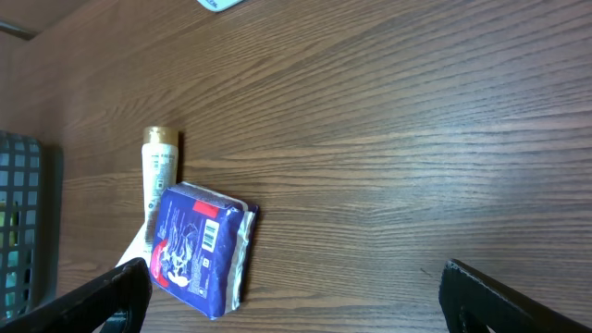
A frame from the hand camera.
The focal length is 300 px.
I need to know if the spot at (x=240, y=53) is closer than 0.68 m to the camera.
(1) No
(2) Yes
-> 2
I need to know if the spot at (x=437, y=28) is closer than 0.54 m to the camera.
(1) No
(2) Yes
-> 2
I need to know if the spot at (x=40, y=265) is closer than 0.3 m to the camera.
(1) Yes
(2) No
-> 2
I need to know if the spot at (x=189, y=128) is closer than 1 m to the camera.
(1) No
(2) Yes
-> 2
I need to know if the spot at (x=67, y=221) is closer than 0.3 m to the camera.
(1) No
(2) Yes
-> 1
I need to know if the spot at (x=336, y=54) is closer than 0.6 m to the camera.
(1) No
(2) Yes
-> 2
